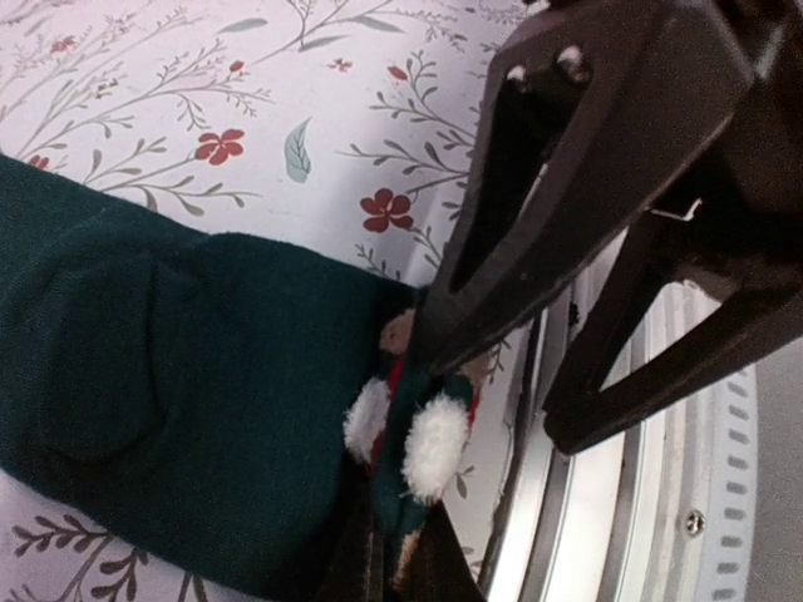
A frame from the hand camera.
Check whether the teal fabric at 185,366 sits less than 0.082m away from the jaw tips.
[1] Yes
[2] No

[1]

